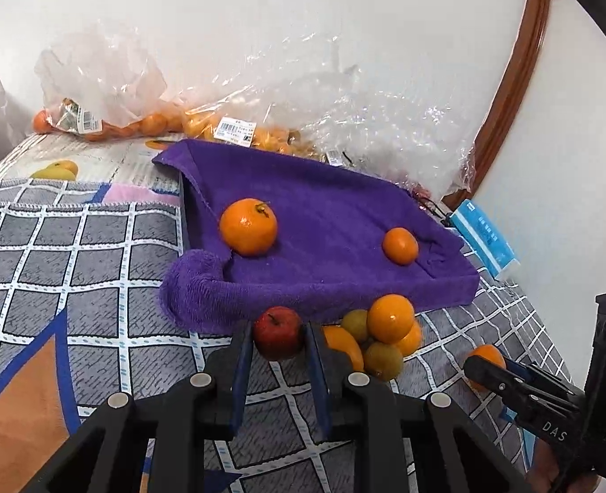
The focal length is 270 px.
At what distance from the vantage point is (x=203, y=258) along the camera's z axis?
0.14 metres

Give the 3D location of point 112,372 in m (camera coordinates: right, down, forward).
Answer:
(-0.094, 0.062, 0.101)

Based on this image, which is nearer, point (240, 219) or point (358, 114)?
point (240, 219)

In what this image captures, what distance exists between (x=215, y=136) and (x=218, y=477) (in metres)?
0.39

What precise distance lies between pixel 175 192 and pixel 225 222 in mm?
94

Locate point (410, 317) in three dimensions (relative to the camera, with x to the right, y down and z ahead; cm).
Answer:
(7.2, 4.6, 16.7)

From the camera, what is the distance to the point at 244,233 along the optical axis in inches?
7.34

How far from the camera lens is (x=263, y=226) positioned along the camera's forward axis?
19.1 cm

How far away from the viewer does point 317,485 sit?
0.314 feet

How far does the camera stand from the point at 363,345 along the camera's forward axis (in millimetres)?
176

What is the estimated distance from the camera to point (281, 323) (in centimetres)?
11.3

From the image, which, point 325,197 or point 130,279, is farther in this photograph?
point 325,197

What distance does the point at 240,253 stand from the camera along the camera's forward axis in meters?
0.20

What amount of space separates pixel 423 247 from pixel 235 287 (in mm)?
296

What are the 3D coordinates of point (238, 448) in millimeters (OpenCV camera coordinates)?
(-28, 96, 102)

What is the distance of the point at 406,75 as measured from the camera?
47.0cm

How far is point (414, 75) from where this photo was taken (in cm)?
47.3

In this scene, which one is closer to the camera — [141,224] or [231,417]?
[231,417]

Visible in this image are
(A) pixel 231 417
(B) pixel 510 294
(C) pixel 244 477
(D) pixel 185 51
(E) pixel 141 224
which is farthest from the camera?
(B) pixel 510 294

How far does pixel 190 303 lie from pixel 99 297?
2.43 inches

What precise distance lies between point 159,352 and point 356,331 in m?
0.12

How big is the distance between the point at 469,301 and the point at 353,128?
12.03 inches

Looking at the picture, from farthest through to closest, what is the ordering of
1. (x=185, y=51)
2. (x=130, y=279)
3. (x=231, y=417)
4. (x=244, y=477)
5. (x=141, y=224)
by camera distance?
(x=185, y=51) > (x=141, y=224) > (x=130, y=279) > (x=244, y=477) > (x=231, y=417)
